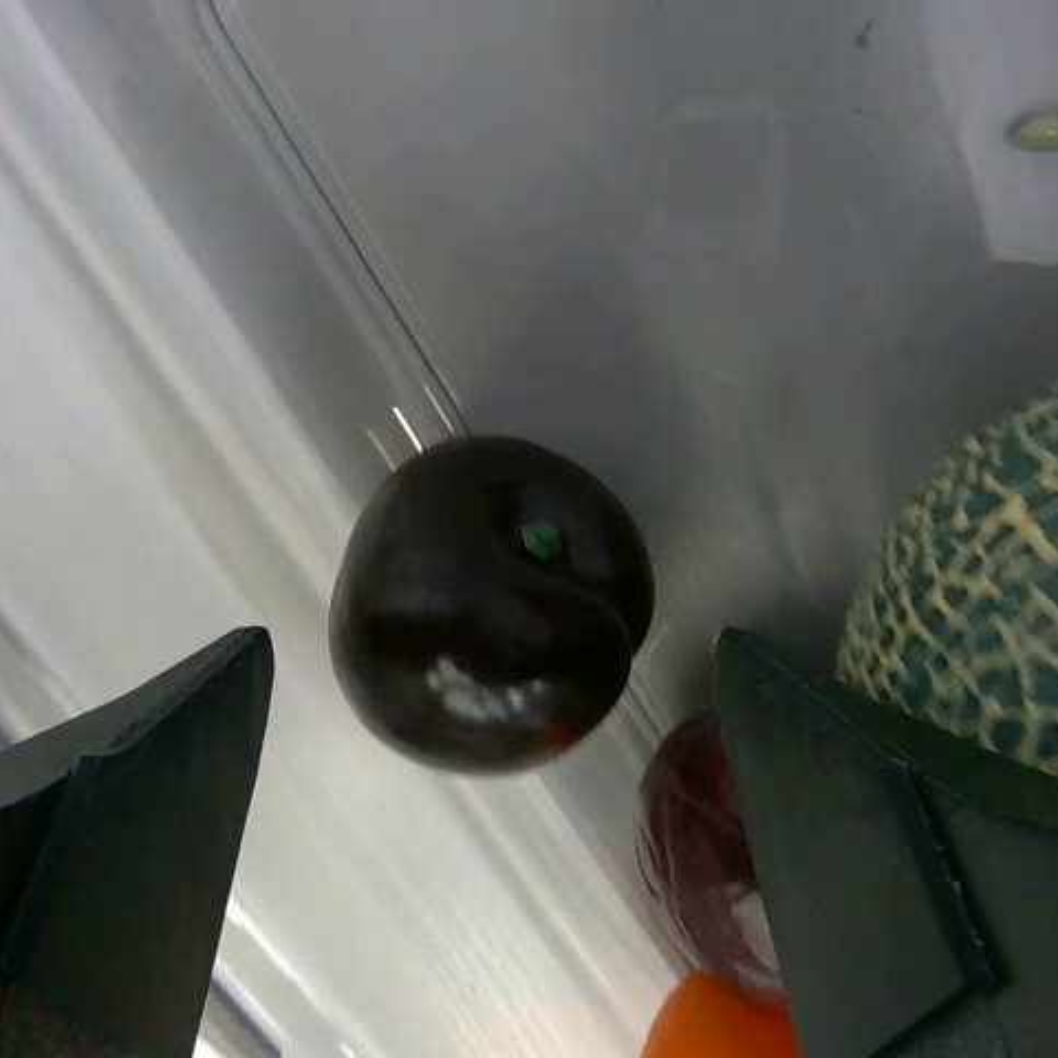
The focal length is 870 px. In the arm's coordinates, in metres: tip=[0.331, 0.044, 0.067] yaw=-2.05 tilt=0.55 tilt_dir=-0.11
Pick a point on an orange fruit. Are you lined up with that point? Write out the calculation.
Orange fruit: at (708, 1019)
Spot straight below the gripper: (490, 650)
Gap right in the picture ≈ 0.044 m
Gap up in the picture ≈ -0.098 m
Picture right, in the arm's axes = (cos(yaw), sin(yaw)) = (cos(-2.05), sin(-2.05)) = (-0.461, -0.887)
Picture up, in the arm's axes = (-sin(yaw), cos(yaw)) = (0.887, -0.461)
Move = gap right * picture right + gap up * picture up = 0.044 * (-0.461, -0.887) + (-0.098) * (0.887, -0.461) = (-0.107, 0.006) m
New position = tip + move = (0.331, 0.044) + (-0.107, 0.006) = (0.224, 0.050) m
Length of the move = sqrt((-0.107)^2 + 0.006^2) = 0.107 m
Lined up (within 0.02 m)? 0.107 >= 0.02, so no
